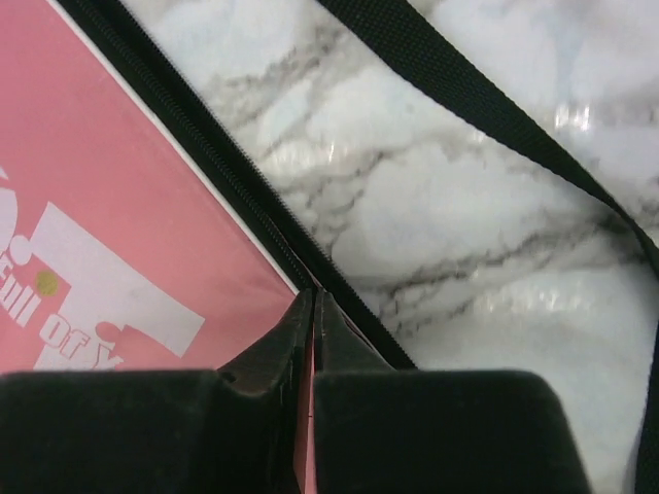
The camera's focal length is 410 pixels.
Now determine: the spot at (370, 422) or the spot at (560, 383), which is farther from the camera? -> spot at (560, 383)
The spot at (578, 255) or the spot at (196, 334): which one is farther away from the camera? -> spot at (196, 334)
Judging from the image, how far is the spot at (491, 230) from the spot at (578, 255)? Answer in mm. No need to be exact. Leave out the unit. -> 31
